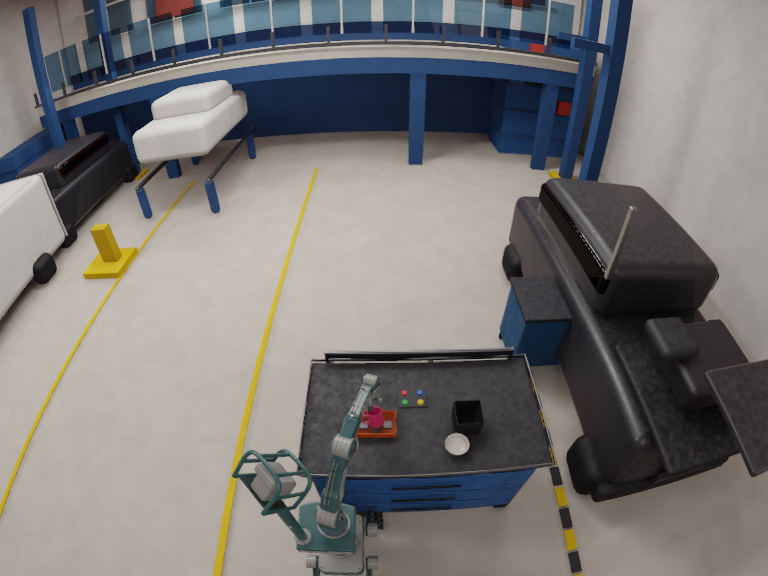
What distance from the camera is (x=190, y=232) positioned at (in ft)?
17.567

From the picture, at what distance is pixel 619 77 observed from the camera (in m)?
3.738

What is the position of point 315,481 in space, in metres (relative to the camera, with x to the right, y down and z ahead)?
(-0.384, 1.084, 2.011)

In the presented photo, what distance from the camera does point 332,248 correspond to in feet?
16.282

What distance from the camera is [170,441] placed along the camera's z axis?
2.859m

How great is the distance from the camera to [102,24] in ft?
16.276

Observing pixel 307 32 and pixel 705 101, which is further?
pixel 307 32

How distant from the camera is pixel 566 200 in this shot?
10.525 ft

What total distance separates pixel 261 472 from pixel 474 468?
1.191 meters

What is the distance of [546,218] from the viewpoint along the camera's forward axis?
11.710 feet

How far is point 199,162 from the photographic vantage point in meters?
7.526

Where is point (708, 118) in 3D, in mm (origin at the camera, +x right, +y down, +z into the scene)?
(4496, -2349, 3811)

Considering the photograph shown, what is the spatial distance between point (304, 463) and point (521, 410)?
1265mm

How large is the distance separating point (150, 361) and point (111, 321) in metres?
1.019

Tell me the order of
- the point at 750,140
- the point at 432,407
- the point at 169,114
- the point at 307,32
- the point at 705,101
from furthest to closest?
1. the point at 307,32
2. the point at 169,114
3. the point at 705,101
4. the point at 750,140
5. the point at 432,407

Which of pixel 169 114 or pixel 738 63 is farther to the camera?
pixel 169 114

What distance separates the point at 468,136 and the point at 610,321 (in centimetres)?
675.0

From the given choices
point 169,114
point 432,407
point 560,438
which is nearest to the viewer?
point 432,407

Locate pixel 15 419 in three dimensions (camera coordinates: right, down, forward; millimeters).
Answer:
(-3954, 1411, 2754)

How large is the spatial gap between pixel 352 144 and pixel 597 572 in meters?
8.027

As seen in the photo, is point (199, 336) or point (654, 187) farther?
point (654, 187)

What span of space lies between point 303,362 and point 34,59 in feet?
24.675

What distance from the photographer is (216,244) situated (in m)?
5.088
